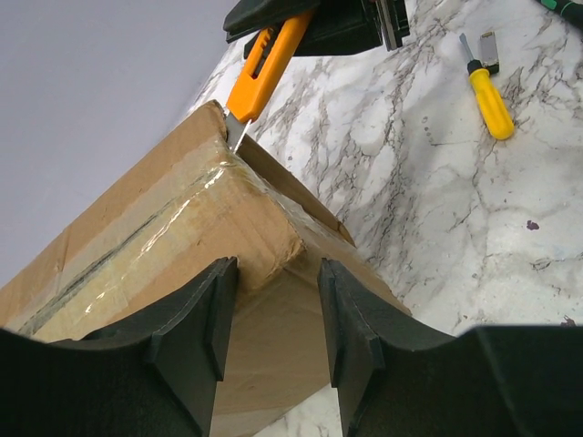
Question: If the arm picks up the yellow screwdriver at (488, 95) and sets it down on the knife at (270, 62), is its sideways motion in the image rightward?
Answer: No

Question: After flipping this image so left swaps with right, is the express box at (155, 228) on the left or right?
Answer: Right

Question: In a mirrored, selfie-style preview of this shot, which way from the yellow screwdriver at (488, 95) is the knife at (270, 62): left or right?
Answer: Right

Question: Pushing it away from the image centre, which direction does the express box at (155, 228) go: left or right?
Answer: Left

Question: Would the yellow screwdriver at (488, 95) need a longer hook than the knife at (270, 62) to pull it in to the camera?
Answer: Yes

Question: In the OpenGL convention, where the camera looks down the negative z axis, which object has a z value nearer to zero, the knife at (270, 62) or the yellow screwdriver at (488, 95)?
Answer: The knife

